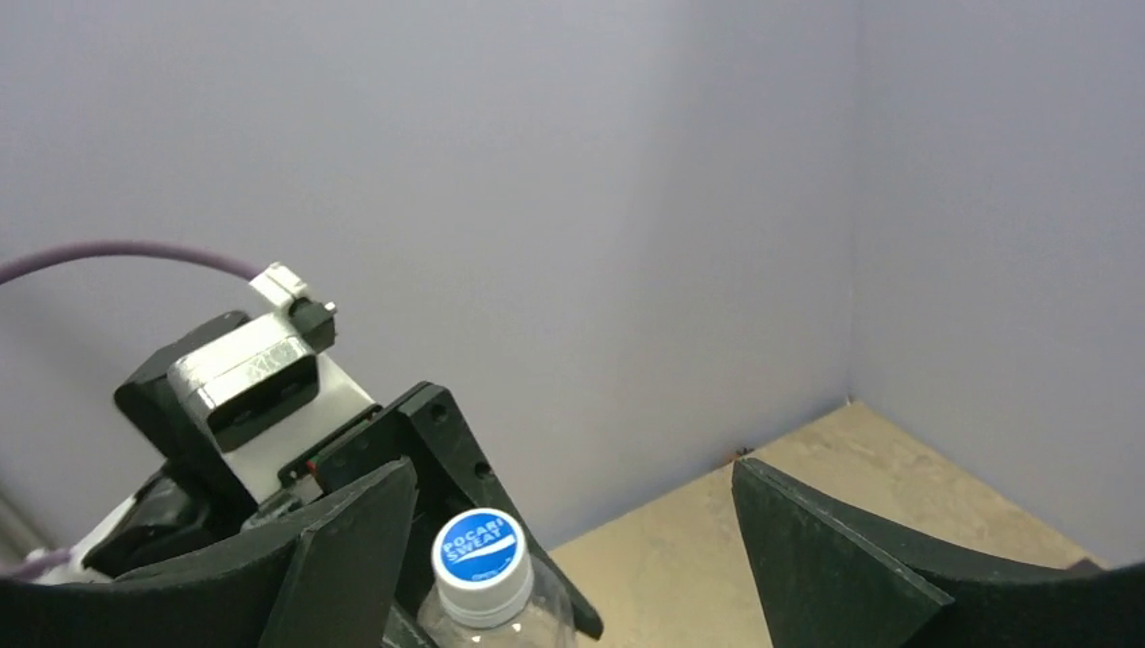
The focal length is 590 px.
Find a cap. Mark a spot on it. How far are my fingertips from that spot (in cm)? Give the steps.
Where the fingertips would meet: pixel (573, 475), depth ~ 14.6 cm
Cap: pixel (482, 563), depth ~ 18.4 cm
Ahead = object depth - fingertip depth = 18.4 - 14.6 = 3.8 cm
Right of the fingertips ~ -2.9 cm
Down from the fingertips ~ 3.7 cm
Total distance = sqrt(ahead**2 + right**2 + down**2) = sqrt(3.8**2 + (-2.9)**2 + 3.7**2) = 6.0 cm
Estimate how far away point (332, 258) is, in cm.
60.3
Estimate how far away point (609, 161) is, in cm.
66.9
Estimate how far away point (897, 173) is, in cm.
74.0
